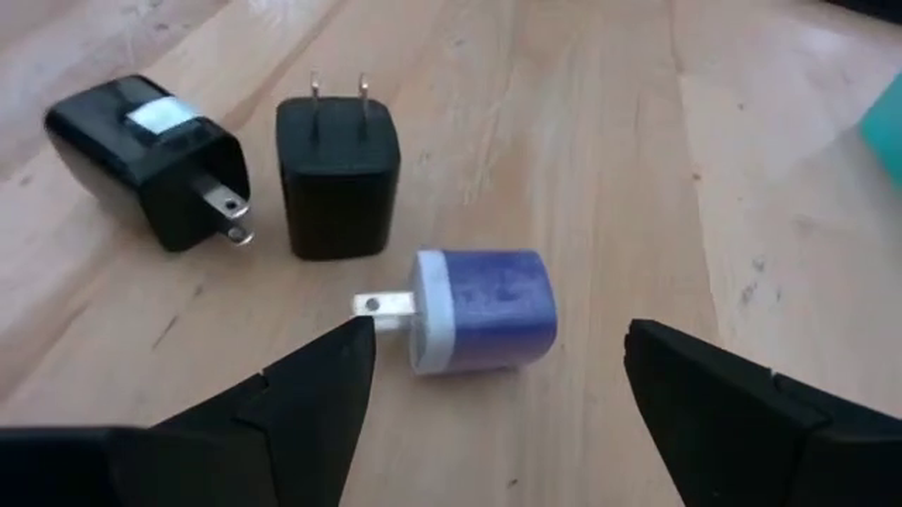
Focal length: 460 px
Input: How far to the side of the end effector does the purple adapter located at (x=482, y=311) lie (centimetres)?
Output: It's 0.3 cm to the left.
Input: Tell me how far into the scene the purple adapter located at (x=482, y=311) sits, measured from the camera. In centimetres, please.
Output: Its depth is about 11.2 cm.
